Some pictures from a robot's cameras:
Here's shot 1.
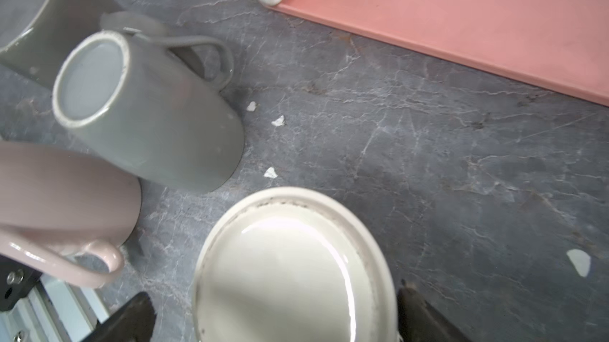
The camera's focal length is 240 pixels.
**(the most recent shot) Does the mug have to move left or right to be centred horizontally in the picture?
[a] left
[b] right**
b

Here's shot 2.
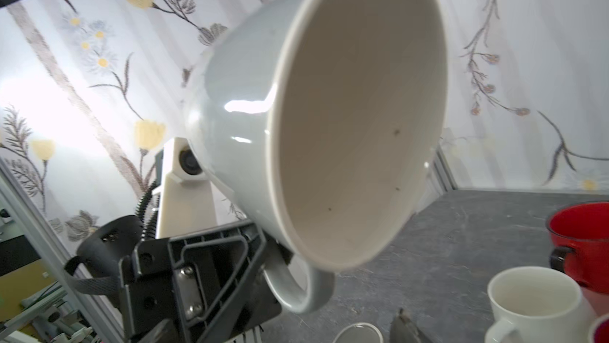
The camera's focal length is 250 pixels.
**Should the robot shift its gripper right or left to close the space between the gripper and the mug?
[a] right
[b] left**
a

